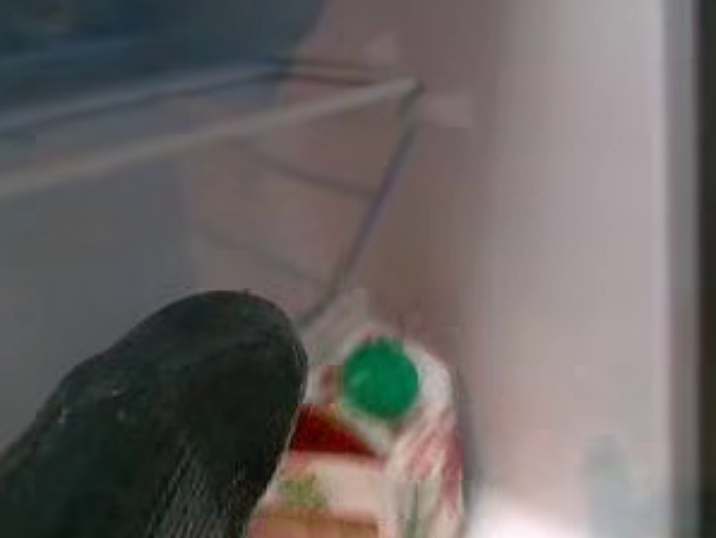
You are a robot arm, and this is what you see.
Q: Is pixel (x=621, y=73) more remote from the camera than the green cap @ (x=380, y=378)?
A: no
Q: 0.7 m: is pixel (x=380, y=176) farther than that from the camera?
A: no
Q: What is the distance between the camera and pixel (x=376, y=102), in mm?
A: About 370 mm.
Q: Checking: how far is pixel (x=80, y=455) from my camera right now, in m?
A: That's 0.070 m.
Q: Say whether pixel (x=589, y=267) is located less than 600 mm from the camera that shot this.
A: yes
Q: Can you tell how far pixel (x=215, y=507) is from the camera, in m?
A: Looks like 0.082 m.
